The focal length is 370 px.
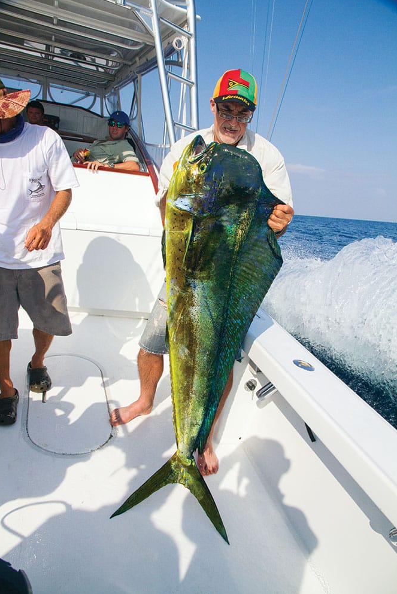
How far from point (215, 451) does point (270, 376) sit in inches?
31.2

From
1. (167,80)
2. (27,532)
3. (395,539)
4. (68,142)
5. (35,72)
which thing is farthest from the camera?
(35,72)

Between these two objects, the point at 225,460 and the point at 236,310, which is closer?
the point at 236,310

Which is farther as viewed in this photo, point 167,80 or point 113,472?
point 167,80

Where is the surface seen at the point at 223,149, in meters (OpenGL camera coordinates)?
(0.09, 0.52, -1.31)

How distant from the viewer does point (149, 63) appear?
5.29 m

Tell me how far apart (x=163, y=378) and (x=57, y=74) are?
6.88m

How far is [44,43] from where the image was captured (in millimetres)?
5579

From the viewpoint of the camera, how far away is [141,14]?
3.95 m

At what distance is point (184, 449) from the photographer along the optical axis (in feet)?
4.89

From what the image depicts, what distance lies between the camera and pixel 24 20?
4915 mm

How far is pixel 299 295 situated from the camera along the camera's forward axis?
6.43m

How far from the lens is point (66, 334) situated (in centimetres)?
235

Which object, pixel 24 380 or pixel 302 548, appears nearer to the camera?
pixel 302 548

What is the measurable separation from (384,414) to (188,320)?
3.24 m

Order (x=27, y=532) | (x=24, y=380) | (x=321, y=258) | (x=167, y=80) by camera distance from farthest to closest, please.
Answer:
(x=321, y=258), (x=167, y=80), (x=24, y=380), (x=27, y=532)

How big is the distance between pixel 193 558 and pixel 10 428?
121cm

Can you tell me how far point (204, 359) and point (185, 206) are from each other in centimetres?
59

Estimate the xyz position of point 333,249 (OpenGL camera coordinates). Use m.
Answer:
(6.23, 2.22, -17.18)

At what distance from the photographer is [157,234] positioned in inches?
135

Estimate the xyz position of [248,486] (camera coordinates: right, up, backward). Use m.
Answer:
(0.27, -1.03, -2.01)

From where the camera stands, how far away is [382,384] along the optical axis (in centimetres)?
444

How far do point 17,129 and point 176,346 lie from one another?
143 centimetres
